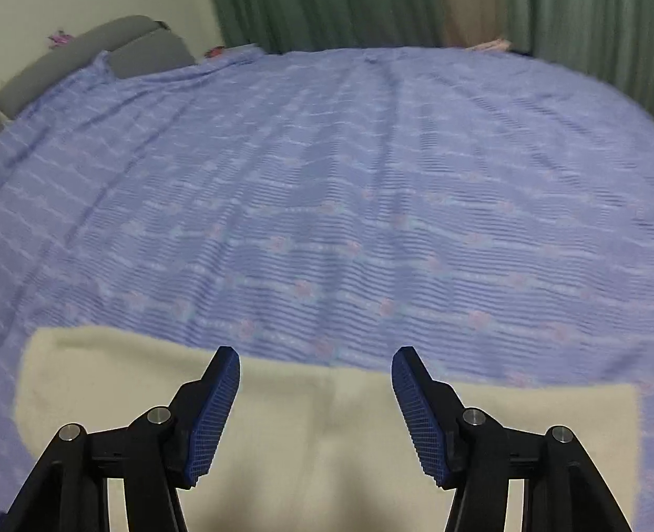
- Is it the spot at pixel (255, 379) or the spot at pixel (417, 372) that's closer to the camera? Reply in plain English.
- Of the spot at pixel (255, 379) and the spot at pixel (417, 372), the lower depth value goes to the spot at pixel (417, 372).
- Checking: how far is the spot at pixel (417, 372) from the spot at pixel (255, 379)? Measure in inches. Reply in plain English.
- The spot at pixel (417, 372) and the spot at pixel (255, 379) sit about 7.2 inches from each other.
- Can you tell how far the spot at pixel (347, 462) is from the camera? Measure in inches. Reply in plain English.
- The spot at pixel (347, 462) lies at roughly 8.2 inches from the camera.
